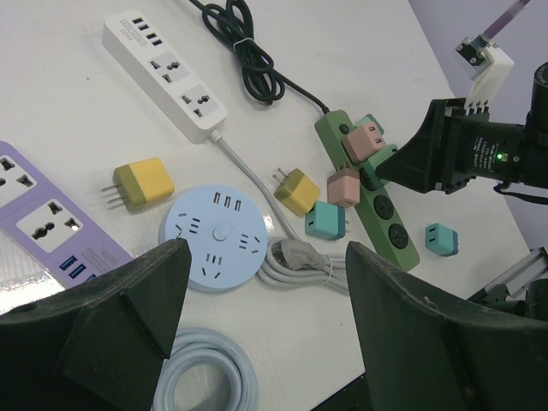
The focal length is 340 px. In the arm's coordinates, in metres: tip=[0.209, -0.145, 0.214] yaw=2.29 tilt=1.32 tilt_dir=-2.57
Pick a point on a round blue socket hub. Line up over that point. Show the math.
Round blue socket hub: at (219, 222)
Where the gripper would land: (167, 296)
Offset right in the picture ≈ 0.036 m
Offset up in the picture ≈ 0.073 m
Picture right, in the arm's axes = (cos(yaw), sin(yaw)) = (cos(2.29), sin(2.29)) = (-0.659, 0.752)
Picture up, in the arm's axes = (-sin(yaw), cos(yaw)) = (-0.752, -0.659)
Move = offset right × picture right + offset up × picture up = 0.036 × (-0.659, 0.752) + 0.073 × (-0.752, -0.659) = (-0.079, -0.021) m
New position = tip + move = (0.209, -0.145) + (-0.079, -0.021) = (0.130, -0.166) m
Length of the move = √((-0.079)² + (-0.021)²) = 0.082 m
Lined up already (within 0.02 m)? 0.082 ≥ 0.02, so no
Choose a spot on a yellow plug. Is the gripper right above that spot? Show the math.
Yellow plug: at (297, 193)
Where the gripper would land: (167, 296)
Offset right in the picture ≈ 0.130 m
Offset up in the picture ≈ 0.128 m
Picture right, in the arm's axes = (cos(yaw), sin(yaw)) = (cos(2.29), sin(2.29)) = (-0.659, 0.752)
Picture up, in the arm's axes = (-sin(yaw), cos(yaw)) = (-0.752, -0.659)
Move = offset right × picture right + offset up × picture up = 0.130 × (-0.659, 0.752) + 0.128 × (-0.752, -0.659) = (-0.182, 0.013) m
New position = tip + move = (0.209, -0.145) + (-0.182, 0.013) = (0.027, -0.132) m
Length of the move = √((-0.182)² + 0.013²) = 0.182 m
Lined up (within 0.02 m)? 0.182 ≥ 0.02, so no
